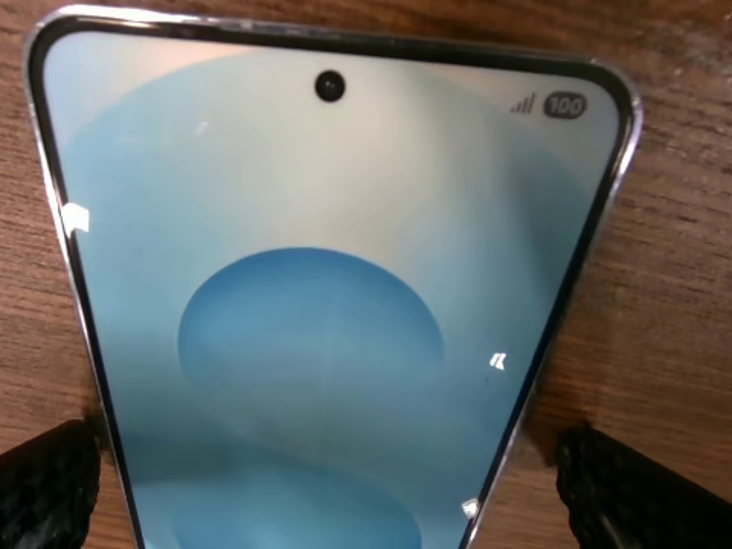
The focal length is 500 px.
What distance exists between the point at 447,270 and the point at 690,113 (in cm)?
3.7

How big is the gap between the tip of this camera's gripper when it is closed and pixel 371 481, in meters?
0.011

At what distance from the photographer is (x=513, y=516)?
11.1cm

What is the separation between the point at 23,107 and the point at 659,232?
91mm

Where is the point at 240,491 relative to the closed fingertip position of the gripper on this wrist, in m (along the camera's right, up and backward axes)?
(-0.019, -0.011, -0.005)

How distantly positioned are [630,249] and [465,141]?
0.107 feet

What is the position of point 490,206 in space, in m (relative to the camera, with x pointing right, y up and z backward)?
(0.017, 0.009, -0.069)

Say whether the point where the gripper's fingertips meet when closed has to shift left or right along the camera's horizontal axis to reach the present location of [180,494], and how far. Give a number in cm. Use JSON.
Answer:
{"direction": "left", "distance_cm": 3.2}

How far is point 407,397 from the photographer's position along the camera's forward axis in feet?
0.284

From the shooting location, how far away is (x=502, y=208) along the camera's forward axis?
69 mm

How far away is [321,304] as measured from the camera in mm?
76

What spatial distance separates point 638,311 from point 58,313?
0.316ft

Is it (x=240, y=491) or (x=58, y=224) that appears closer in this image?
(x=58, y=224)

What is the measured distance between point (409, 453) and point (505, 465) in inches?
0.86

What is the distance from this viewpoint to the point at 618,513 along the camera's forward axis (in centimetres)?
8.4

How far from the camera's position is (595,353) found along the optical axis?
87 mm

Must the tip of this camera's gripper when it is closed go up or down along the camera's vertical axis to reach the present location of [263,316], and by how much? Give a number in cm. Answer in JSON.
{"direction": "up", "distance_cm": 2.8}

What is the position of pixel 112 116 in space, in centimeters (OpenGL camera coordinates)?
(-3.3, 2.0, -6.2)

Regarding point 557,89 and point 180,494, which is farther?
point 180,494

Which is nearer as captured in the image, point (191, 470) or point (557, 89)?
point (557, 89)

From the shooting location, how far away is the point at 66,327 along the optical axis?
8.2 cm

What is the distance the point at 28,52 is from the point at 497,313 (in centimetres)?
7.4

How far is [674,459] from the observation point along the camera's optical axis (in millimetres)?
102

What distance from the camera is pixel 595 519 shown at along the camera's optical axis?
0.090 m

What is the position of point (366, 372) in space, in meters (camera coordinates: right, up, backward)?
(0.000, -0.017, -0.083)
